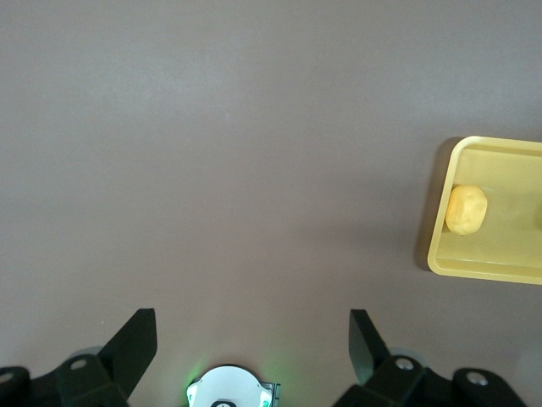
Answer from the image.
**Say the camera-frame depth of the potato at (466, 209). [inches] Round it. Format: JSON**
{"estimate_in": 22}

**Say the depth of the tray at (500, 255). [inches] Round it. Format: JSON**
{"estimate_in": 25}

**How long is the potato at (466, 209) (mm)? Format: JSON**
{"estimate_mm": 88}

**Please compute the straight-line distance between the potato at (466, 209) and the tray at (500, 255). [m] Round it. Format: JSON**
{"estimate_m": 0.15}

